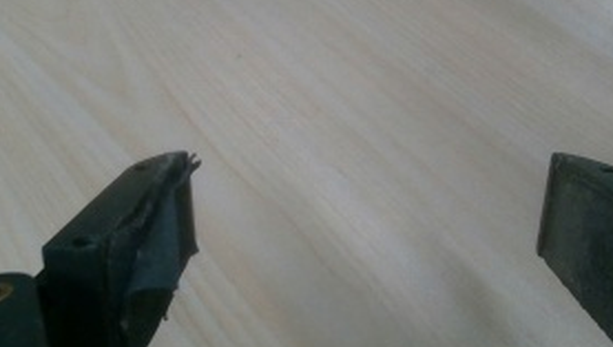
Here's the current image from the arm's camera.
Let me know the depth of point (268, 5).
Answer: Roughly 17.7 cm.
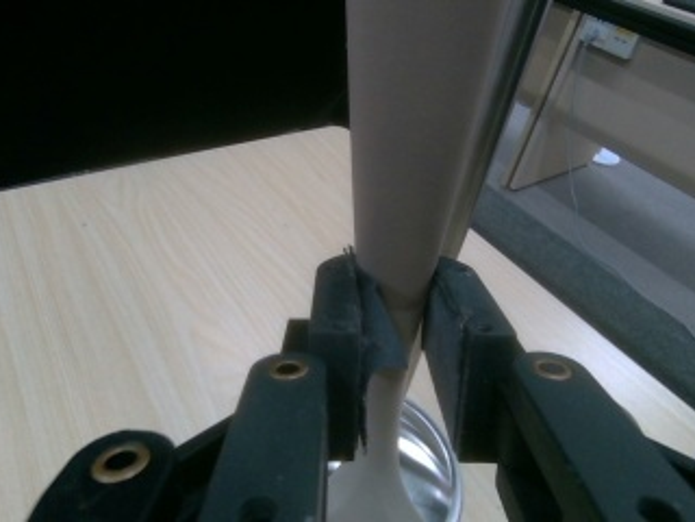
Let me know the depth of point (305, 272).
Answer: Roughly 49.7 cm.
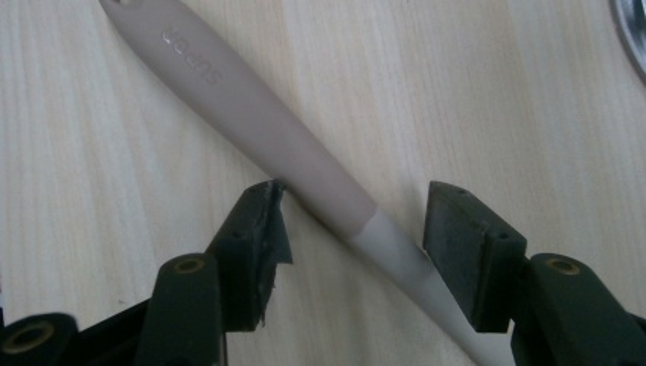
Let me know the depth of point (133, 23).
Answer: Roughly 8.9 cm.
